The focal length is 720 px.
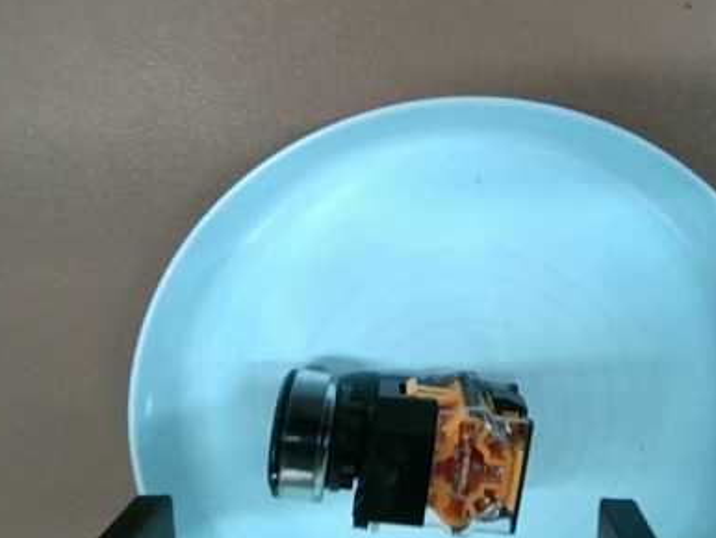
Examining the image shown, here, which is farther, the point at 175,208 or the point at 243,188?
the point at 175,208

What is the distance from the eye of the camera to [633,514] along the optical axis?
138mm

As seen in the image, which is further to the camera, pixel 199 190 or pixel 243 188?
pixel 199 190

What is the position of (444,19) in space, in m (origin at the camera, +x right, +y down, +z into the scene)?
(0.023, -0.067, 0.192)

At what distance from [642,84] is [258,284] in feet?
0.40

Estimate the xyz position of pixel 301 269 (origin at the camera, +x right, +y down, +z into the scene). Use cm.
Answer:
(-1.6, 0.0, 20.6)

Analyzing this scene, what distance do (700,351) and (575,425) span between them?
0.04 meters

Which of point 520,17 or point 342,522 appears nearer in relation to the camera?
point 520,17

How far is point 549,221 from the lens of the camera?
194 mm

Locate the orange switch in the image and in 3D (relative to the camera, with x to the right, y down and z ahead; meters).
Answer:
(425,453), at (0.018, 0.047, 0.184)

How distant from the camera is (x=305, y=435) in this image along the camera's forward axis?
0.612ft

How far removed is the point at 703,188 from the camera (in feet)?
0.57

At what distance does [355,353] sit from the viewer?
210mm

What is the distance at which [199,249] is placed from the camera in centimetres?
19.6

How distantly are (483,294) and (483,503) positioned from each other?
0.06 m

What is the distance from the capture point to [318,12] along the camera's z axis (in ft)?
0.64

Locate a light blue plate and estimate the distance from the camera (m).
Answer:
[574,184], 0.189 m

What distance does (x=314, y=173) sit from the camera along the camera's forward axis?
0.19 metres

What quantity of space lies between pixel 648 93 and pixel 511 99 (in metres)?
0.04
